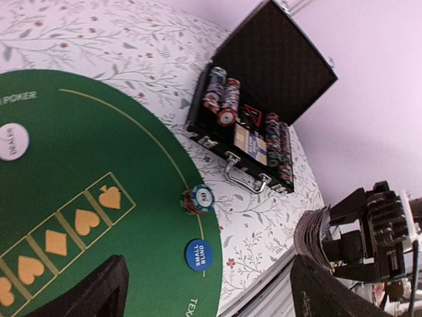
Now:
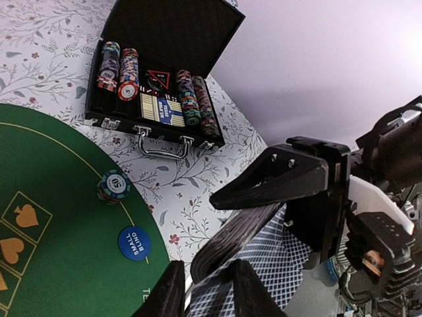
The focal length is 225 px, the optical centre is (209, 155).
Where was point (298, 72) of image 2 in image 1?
[370, 142]
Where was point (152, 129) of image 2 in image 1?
[241, 159]
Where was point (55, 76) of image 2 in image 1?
[165, 81]
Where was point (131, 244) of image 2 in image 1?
[196, 254]
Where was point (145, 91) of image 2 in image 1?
[240, 122]
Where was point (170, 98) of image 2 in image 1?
[258, 136]
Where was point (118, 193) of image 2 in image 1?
[203, 206]
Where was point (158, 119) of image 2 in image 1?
[247, 152]
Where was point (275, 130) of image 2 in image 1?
[334, 191]
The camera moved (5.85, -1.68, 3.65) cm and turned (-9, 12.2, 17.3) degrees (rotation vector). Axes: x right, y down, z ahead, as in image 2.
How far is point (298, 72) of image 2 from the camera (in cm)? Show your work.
In image 1: (370, 142)
Lens distortion: too large to triangulate
Depth by eye ≈ 61.2 cm
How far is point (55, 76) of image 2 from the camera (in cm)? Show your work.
In image 1: (165, 81)
Lens distortion: too large to triangulate
Depth by eye ≈ 31.4 cm
